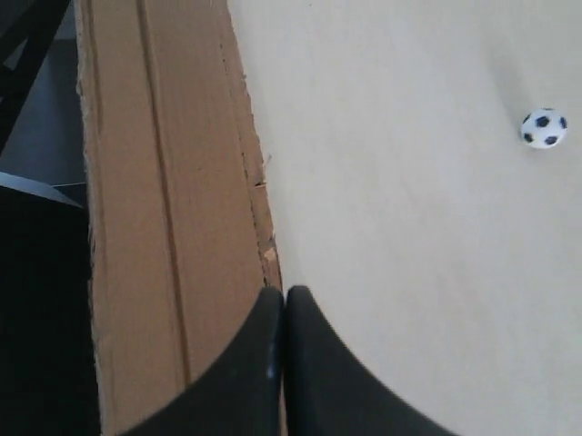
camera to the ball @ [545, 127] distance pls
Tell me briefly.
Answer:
I'd estimate 428 mm.
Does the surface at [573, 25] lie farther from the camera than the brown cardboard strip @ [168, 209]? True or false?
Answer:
True.
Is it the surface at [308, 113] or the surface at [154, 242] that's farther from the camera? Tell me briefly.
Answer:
It's the surface at [308, 113].
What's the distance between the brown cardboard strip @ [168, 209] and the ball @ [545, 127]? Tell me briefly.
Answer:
Just about 353 mm.
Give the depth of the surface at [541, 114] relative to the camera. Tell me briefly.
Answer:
Maybe 431 mm.
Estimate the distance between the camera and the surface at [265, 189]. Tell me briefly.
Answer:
That's 342 mm.
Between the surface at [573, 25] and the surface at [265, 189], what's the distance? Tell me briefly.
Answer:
Best guess: 412 mm.
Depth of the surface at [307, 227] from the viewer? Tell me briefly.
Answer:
Depth: 348 mm.
